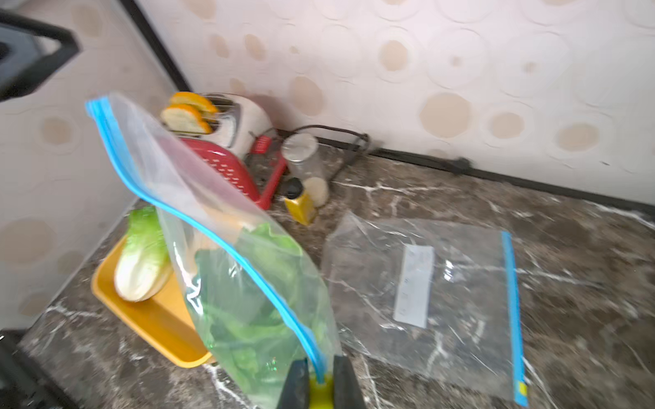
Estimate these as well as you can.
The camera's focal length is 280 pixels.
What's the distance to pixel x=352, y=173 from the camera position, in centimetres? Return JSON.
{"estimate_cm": 68.0}
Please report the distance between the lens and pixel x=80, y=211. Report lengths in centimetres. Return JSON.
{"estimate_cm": 70.9}
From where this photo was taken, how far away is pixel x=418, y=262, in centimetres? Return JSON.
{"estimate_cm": 53.0}
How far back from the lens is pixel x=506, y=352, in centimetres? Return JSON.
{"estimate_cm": 42.9}
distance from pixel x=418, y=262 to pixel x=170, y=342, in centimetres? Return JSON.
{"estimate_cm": 47.7}
